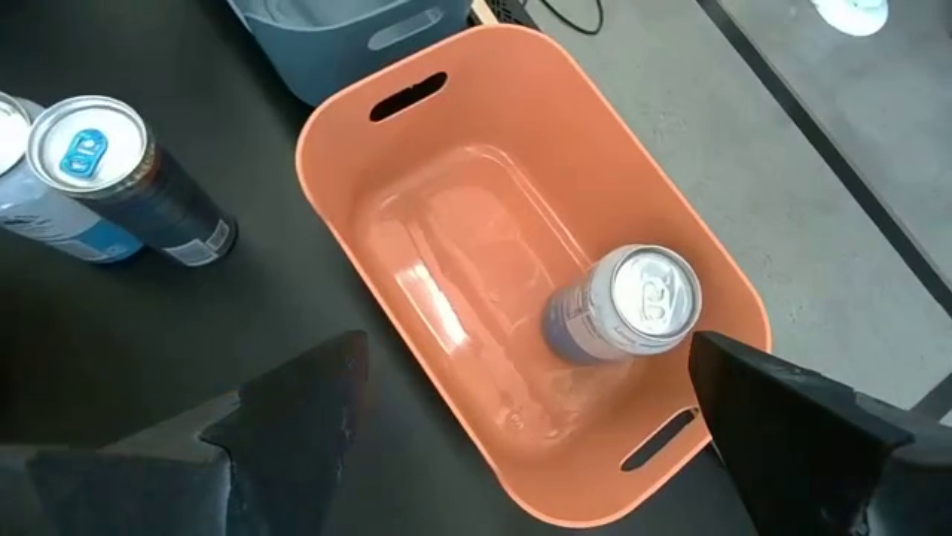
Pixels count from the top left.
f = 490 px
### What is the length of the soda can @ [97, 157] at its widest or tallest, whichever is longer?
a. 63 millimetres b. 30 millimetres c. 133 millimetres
c

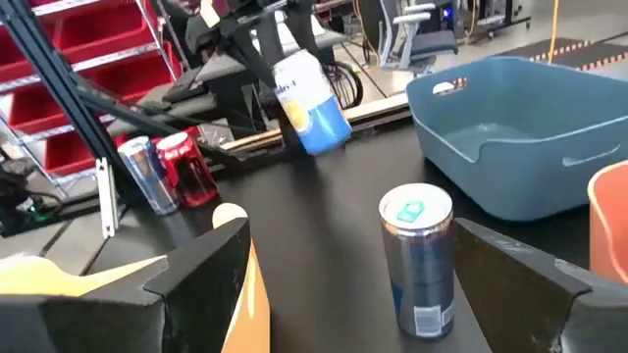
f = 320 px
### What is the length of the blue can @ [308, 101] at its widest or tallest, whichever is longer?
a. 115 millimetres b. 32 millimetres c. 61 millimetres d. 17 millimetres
a

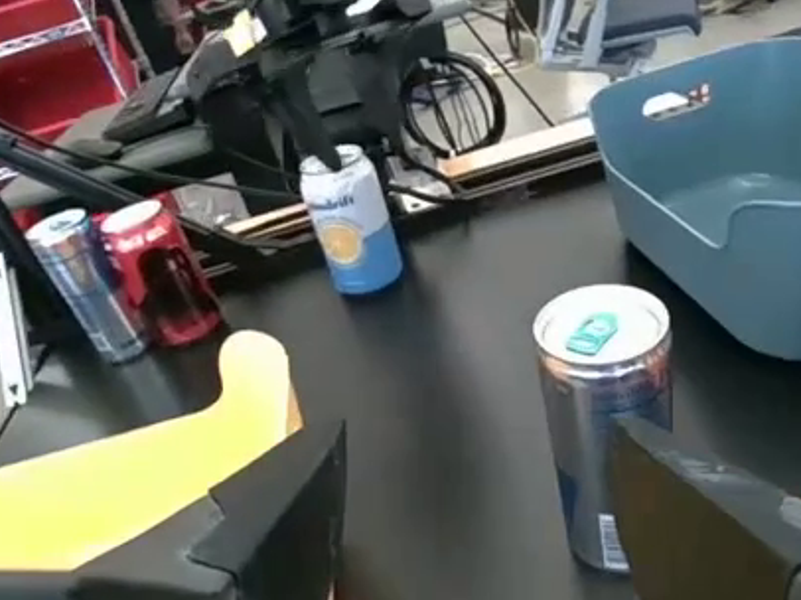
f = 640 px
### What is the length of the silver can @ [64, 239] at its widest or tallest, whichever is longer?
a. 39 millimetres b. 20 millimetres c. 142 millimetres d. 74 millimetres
c

